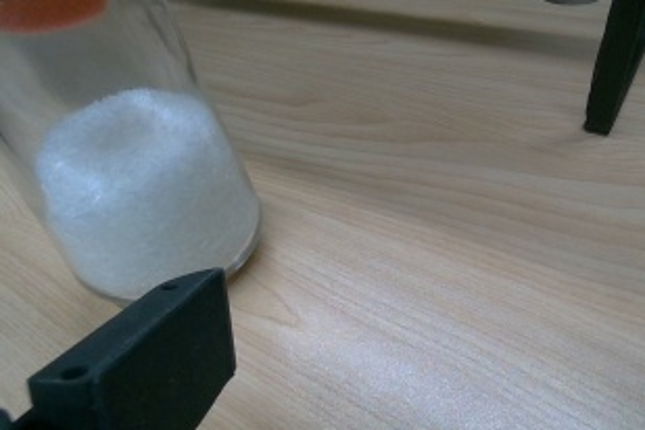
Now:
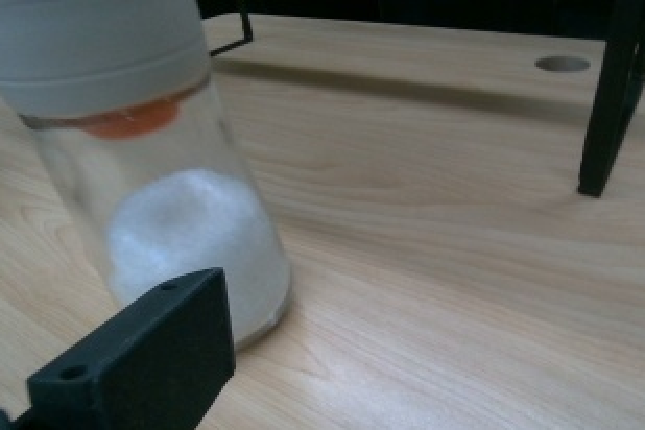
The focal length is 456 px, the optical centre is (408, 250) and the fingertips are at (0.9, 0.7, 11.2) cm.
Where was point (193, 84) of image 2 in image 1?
out of view
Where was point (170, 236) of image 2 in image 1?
[109, 162]
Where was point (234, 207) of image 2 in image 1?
[186, 129]
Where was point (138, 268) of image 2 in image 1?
[72, 198]
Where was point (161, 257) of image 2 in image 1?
[99, 186]
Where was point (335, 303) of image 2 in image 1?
[309, 246]
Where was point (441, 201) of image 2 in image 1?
[432, 138]
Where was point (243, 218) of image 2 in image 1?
[196, 141]
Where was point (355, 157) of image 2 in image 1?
[340, 91]
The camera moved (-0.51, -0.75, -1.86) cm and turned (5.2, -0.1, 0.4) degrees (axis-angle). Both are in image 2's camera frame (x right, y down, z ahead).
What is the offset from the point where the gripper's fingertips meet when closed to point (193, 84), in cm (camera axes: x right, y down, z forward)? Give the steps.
In image 1: out of view, so can't triangulate
Depth by eye: about 11.6 cm
Right of the camera = (x - centre x) * depth / focal length = (193 - 408) * 11.6 / 456 = -5.5 cm
Down from the camera = (y - centre y) * depth / focal length = (84 - 250) * 11.6 / 456 = -4.2 cm
Offset = (right, down, depth) - fingertips = (-5.5, -4.2, 11.6) - (0.9, 0.7, 11.2) = (-6.4, -4.9, 0.4) cm
If I closed now, would that point be between the fingertips? no
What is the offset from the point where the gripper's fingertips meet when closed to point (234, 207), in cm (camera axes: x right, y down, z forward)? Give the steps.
In image 1: (186, 129)
Lens distortion: small
Without the rotation = (186, 129) rotated by (-5.2, 0.1, -0.4) degrees = (191, 174)
Shift in x = 191 - 234 = -43 px
Pixels from centre = 191 - 408 = -217 px
Depth = (focal length * move right - pixels from centre * move ahead) / shift = (456 * (-0.51) - (-217) * (-1.86)) / (-43) = (-232.56 - 403.62) / (-43) = -636.18 / (-43) = 14.8 cm
Right of the camera = (x - centre x) * depth / focal length = (234 - 408) * 14.8 / 456 = -5.6 cm
Down from the camera = (y - centre y) * depth / focal length = (207 - 250) * 14.8 / 456 = -1.4 cm
Offset = (right, down, depth) - fingertips = (-5.6, -1.4, 14.8) - (0.9, 0.7, 11.2) = (-6.5, -2.1, 3.6) cm
If I closed now, would that point be between the fingertips? no
